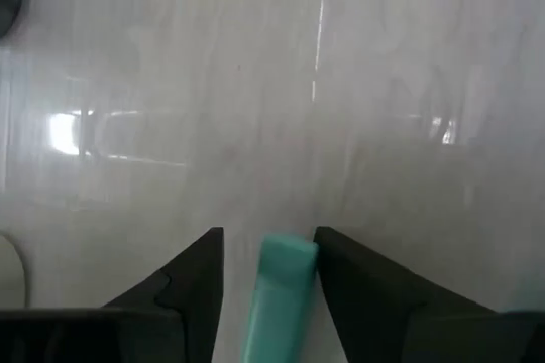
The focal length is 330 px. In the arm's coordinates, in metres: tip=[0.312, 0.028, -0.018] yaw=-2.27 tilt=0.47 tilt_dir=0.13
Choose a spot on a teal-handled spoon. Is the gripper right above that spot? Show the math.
Teal-handled spoon: pixel (280, 296)
Where the gripper would land: (273, 241)
Error right in the picture ≈ 0.007 m
Error up in the picture ≈ -0.011 m
Picture right, in the arm's axes = (cos(yaw), sin(yaw)) = (cos(-2.27), sin(-2.27)) = (-0.644, -0.765)
Picture up, in the arm's axes = (-sin(yaw), cos(yaw)) = (0.765, -0.644)
Move = error right * picture right + error up * picture up = 0.007 * (-0.644, -0.765) + (-0.011) * (0.765, -0.644) = (-0.013, 0.002) m
Goal = tip + move = (0.312, 0.028) + (-0.013, 0.002) = (0.299, 0.030) m
Length of the move = sqrt((-0.013)^2 + 0.002^2) = 0.013 m
Lined up (within 0.02 m)? 0.013 < 0.02, so yes
